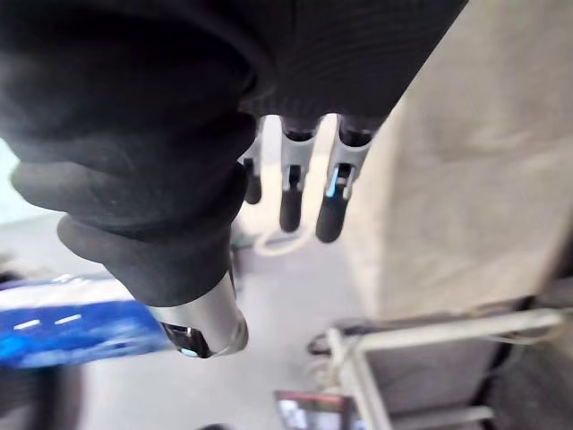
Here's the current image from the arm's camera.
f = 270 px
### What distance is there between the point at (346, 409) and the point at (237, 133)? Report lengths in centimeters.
Roughly 84.6 cm in a straight line.

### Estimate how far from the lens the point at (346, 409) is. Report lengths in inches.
That's 28.1 in.

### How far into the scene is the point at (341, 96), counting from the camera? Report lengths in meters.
Maybe 0.077 m.

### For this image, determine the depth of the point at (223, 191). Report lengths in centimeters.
6.4 cm.

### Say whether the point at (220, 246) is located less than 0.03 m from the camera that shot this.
no

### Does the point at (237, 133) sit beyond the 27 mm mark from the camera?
yes

